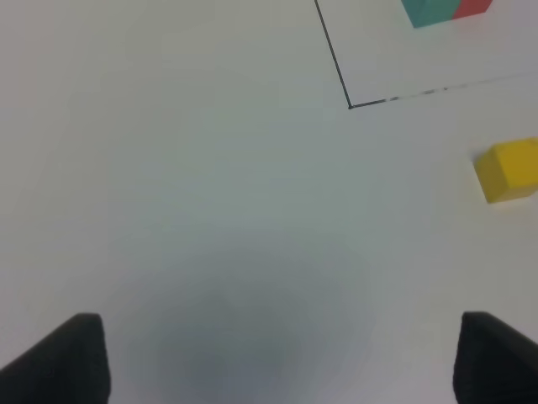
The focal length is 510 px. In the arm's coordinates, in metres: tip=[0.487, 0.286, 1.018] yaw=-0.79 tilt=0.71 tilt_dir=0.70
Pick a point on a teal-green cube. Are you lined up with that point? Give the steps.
Teal-green cube: pixel (429, 14)
Spot straight below the gripper: (251, 353)
Offset right in the picture ≈ 0.168 m
Offset up in the picture ≈ 0.307 m
Picture right, in the arm's axes = (cos(yaw), sin(yaw)) = (cos(-0.79), sin(-0.79)) = (0.704, -0.710)
Picture up, in the arm's axes = (-sin(yaw), cos(yaw)) = (0.710, 0.704)
Move = offset right × picture right + offset up × picture up = 0.168 × (0.704, -0.710) + 0.307 × (0.710, 0.704) = (0.336, 0.097) m
Target = tip + move = (0.487, 0.286) + (0.336, 0.097) = (0.823, 0.383) m
Length of the move = √(0.336² + 0.097²) = 0.350 m
Lined up (within 0.02 m)? 0.350 ≥ 0.02, so no
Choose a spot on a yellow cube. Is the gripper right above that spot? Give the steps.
Yellow cube: pixel (507, 170)
Spot straight below the gripper: (251, 353)
Offset right in the picture ≈ 0.206 m
Offset up in the picture ≈ 0.140 m
Picture right, in the arm's axes = (cos(yaw), sin(yaw)) = (cos(-0.79), sin(-0.79)) = (0.704, -0.710)
Picture up, in the arm's axes = (-sin(yaw), cos(yaw)) = (0.710, 0.704)
Move = offset right × picture right + offset up × picture up = 0.206 × (0.704, -0.710) + 0.140 × (0.710, 0.704) = (0.244, -0.048) m
Target = tip + move = (0.487, 0.286) + (0.244, -0.048) = (0.731, 0.238) m
Length of the move = √(0.244² + (-0.048)²) = 0.249 m
Lined up (within 0.02 m)? 0.249 ≥ 0.02, so no
